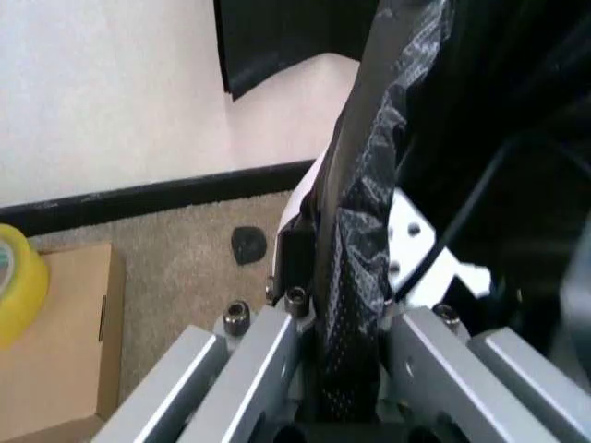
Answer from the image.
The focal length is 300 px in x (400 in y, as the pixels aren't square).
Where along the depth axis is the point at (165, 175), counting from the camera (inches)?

20 in

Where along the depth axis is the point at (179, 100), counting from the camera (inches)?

17 in

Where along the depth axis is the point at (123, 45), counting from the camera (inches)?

15 in

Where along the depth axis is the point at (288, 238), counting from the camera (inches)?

5 in

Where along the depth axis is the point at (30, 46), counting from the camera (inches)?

14 in

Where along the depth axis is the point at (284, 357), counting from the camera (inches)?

3 in

